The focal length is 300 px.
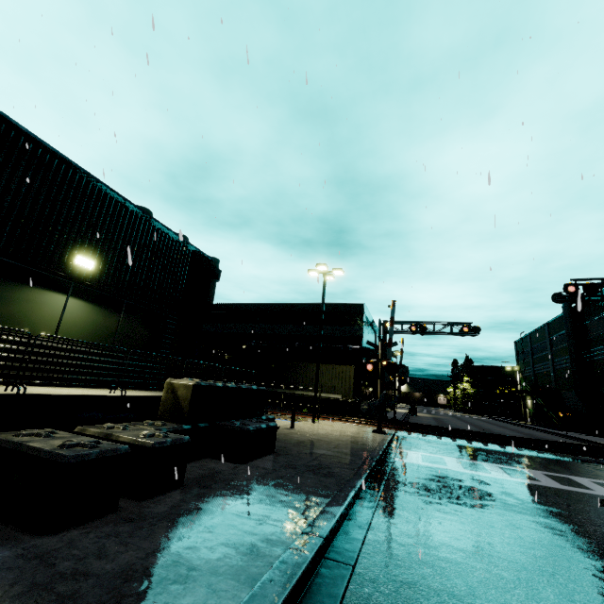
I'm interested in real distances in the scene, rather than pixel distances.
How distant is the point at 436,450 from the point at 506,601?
11.9 metres

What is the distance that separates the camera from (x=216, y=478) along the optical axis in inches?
241

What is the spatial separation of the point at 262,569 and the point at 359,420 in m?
19.6

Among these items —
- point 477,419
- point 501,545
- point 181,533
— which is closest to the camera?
point 181,533

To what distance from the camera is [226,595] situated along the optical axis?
2.81m

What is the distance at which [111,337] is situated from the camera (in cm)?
832

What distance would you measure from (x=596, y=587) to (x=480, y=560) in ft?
4.53

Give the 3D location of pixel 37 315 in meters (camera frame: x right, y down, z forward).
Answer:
(-5.86, 0.30, 6.69)

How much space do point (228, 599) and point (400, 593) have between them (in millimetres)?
2096

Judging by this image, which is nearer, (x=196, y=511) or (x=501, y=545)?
(x=196, y=511)

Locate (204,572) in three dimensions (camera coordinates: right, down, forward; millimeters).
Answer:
(-1010, 2796, 3123)

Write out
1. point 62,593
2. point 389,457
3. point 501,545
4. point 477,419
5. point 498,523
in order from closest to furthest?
point 62,593 → point 501,545 → point 498,523 → point 389,457 → point 477,419

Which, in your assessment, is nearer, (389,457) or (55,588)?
(55,588)

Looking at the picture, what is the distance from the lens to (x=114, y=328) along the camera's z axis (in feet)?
27.6

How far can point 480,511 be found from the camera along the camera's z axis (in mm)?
6594

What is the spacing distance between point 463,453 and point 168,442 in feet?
46.5

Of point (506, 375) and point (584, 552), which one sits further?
point (506, 375)

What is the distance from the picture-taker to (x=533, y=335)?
50844 mm

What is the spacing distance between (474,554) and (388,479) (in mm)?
3859

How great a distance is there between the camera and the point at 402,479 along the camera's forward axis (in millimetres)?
8484

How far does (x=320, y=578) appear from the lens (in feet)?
11.6

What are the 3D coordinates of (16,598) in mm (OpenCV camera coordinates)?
(-2391, 2486, 2529)

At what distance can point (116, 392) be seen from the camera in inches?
289
